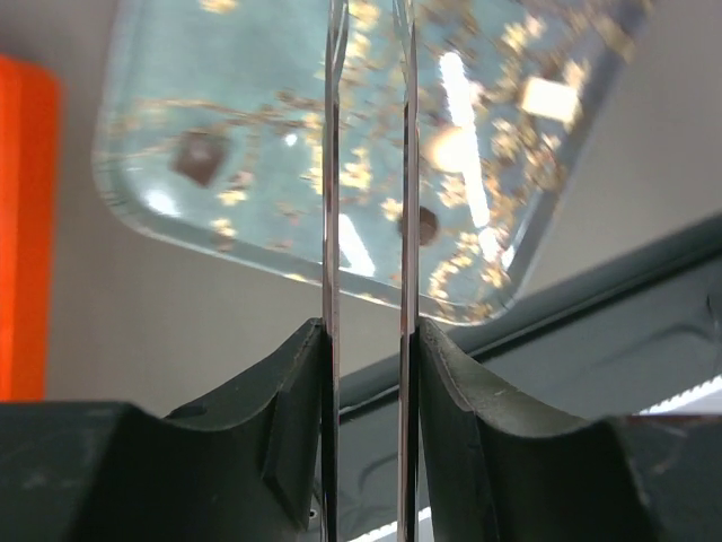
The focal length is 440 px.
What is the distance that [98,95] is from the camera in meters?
0.276

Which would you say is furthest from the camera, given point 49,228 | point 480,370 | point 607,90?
point 607,90

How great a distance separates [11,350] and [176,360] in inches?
3.98

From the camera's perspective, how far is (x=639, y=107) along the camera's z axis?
0.326 m

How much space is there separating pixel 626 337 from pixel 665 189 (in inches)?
5.04

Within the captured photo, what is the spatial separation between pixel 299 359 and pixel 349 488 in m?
0.328

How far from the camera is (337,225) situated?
0.317 m

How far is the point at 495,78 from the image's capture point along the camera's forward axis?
0.301 metres

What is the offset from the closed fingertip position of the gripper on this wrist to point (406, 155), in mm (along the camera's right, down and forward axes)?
(27, -100, 158)

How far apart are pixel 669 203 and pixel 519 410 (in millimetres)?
365

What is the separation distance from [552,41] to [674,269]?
224 mm

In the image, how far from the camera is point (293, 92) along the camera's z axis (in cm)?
28.7

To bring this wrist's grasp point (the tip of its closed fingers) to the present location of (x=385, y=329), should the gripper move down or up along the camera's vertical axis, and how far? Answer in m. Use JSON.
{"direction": "down", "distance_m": 0.027}

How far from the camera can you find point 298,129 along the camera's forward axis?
294 millimetres

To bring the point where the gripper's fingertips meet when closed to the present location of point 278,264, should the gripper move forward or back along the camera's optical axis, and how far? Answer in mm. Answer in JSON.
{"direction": "forward", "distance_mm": 162}

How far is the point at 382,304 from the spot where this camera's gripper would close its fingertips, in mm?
176

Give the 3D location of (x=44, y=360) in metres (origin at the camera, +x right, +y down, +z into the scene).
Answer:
(-0.236, 0.065, 0.319)

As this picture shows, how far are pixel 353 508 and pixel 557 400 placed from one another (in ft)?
0.676

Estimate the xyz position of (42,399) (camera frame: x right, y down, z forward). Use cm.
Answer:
(-24.3, 9.5, 32.6)

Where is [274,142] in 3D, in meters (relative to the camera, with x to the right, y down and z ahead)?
(-0.062, -0.086, 0.295)

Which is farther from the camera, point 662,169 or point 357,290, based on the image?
point 662,169

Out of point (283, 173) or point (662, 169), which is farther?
point (662, 169)

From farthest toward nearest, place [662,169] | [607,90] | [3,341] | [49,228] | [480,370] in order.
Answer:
[662,169] > [607,90] > [49,228] > [3,341] > [480,370]

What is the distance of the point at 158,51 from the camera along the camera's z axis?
27.0cm

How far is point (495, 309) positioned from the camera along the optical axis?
13.46 inches

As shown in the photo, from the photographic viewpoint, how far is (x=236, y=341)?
337mm

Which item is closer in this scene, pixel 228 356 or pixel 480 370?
pixel 480 370
